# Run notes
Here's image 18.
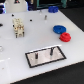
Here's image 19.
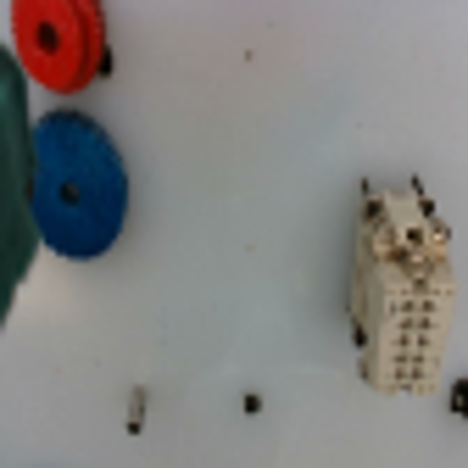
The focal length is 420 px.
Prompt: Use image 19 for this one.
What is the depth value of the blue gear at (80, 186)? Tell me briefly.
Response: The depth of the blue gear at (80, 186) is 28.6 cm.

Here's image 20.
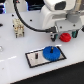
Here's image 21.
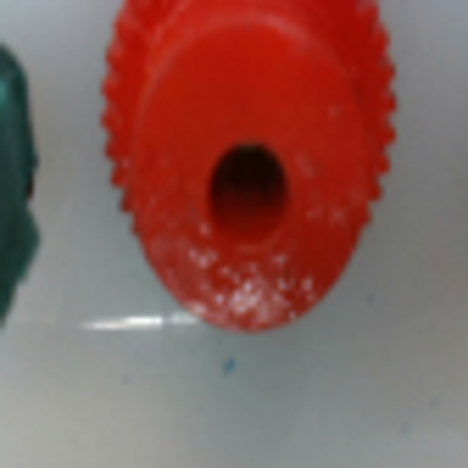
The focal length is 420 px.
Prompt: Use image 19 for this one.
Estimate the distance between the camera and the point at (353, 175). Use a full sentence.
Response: Relative to the camera, the point at (353, 175) sits at a depth of 25.2 cm.

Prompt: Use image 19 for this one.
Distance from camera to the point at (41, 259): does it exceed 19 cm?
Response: yes

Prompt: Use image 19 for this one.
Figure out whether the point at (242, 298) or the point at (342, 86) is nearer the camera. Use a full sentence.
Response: Of the point at (242, 298) and the point at (342, 86), the one nearer the lens is the point at (342, 86).

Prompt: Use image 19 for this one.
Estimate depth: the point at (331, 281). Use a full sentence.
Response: The distance between the lens and the point at (331, 281) is 28.5 cm.

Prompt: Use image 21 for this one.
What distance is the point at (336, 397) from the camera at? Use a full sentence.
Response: The point at (336, 397) has a depth from the camera of 27.8 cm.

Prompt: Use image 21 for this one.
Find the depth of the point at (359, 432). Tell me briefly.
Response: The point at (359, 432) sits 28.9 cm from the camera.

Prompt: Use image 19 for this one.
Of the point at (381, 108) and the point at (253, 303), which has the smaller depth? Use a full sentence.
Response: Comparing how far the point at (381, 108) and the point at (253, 303) are from the camera, the nearer is the point at (381, 108).

